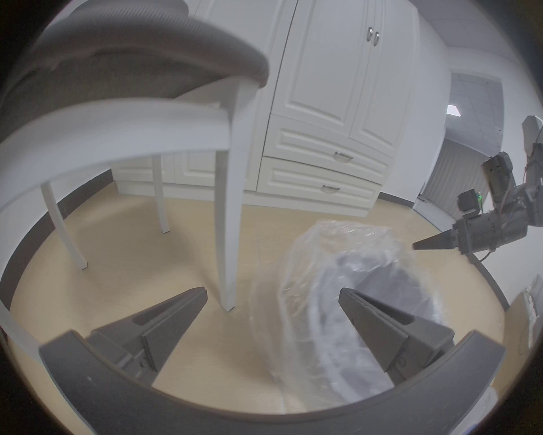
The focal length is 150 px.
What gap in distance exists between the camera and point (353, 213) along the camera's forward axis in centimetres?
90.3

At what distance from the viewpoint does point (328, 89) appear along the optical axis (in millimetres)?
485

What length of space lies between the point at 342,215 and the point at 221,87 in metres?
0.944

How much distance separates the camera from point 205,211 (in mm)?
636

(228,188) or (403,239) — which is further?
(403,239)

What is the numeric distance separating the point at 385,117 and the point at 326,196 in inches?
22.27

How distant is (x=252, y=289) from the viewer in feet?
1.236

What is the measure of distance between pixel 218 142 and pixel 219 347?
36.3 centimetres

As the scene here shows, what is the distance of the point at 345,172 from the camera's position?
2.342 feet

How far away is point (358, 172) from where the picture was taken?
0.725 meters

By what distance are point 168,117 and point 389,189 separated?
2.121 meters

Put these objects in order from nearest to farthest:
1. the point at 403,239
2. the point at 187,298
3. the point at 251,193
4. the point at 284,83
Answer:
the point at 187,298 < the point at 284,83 < the point at 251,193 < the point at 403,239

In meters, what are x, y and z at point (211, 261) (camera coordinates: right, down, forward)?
(-0.181, 0.134, 0.424)

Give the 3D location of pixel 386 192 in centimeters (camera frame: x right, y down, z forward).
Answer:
(142.9, -32.4, 151.1)

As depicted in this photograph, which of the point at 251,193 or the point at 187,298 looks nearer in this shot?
the point at 187,298

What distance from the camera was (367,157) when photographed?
67.9cm

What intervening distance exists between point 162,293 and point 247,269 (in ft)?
0.814

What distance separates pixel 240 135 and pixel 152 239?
0.517 metres

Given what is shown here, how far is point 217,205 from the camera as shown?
0.559ft

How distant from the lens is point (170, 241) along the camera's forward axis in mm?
446

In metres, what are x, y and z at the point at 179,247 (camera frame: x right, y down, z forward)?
(-0.306, 0.096, 0.438)

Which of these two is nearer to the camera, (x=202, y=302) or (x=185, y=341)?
(x=202, y=302)

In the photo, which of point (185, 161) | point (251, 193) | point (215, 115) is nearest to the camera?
point (215, 115)
